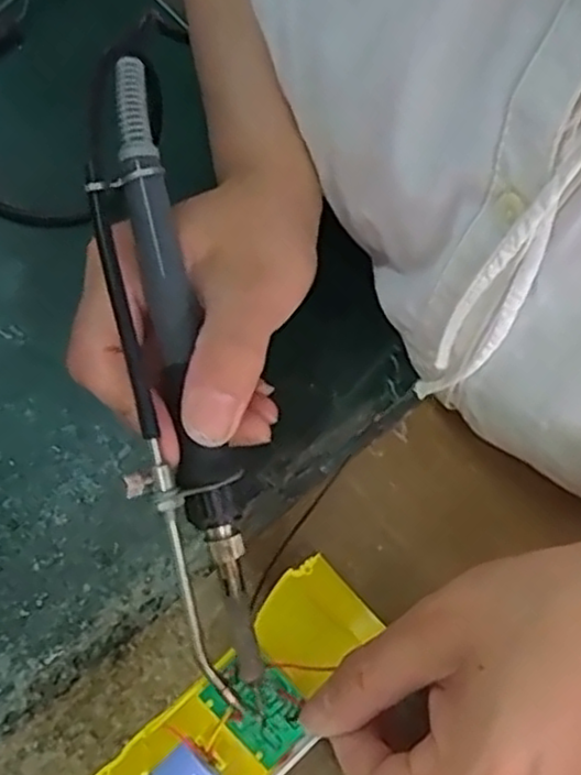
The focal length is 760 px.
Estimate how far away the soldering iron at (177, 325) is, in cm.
23.5
